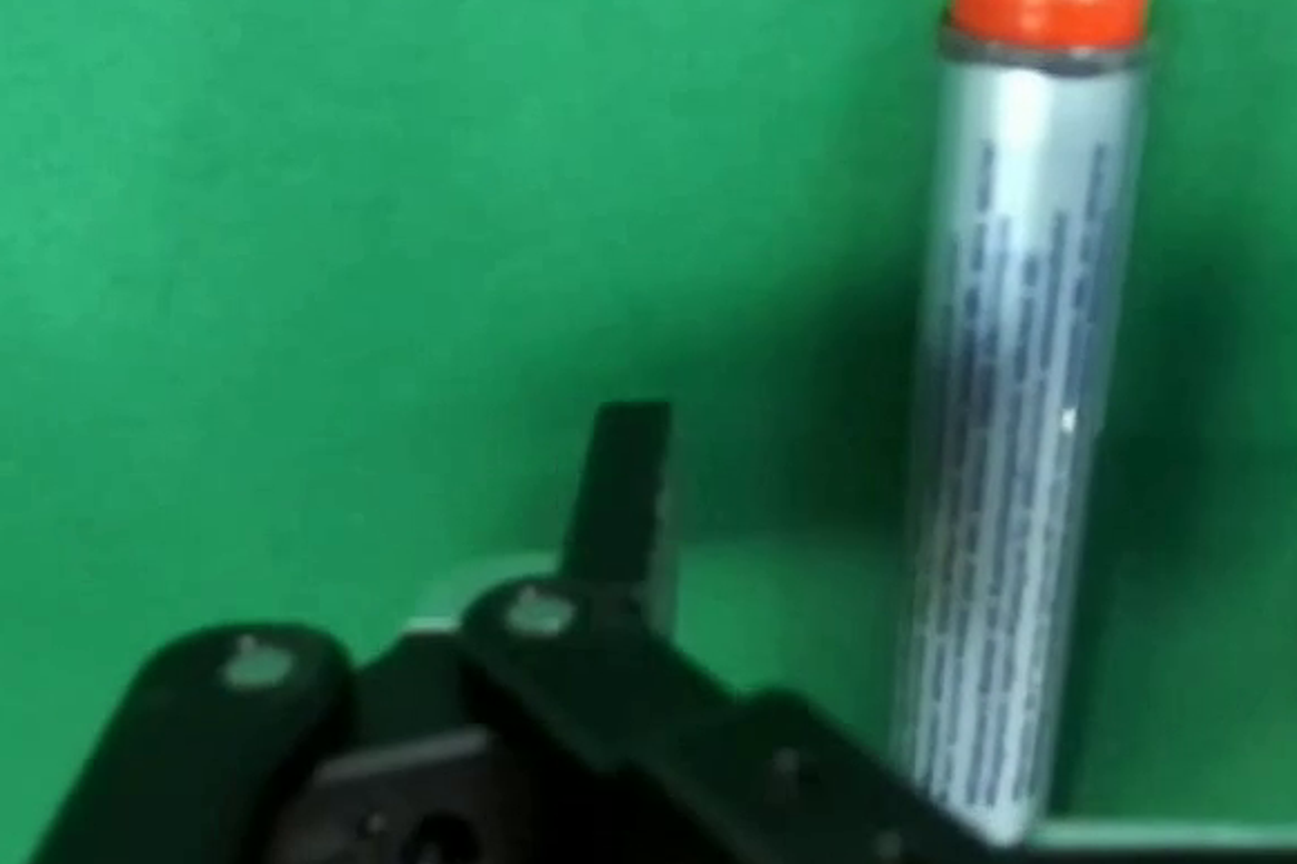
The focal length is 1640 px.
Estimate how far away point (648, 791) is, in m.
0.094
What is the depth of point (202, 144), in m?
0.156
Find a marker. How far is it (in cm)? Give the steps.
Location: (1025, 369)
Edges: (915, 388), (1104, 404)
Span in the image = √((1104 - 915)² + (404 - 388)²) = 190 px
True span ≈ 1.7 cm
Depth = focal length × true span / span in the image = 1640 × 1.7 / 190 = 14.7 cm
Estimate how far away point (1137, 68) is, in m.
0.140
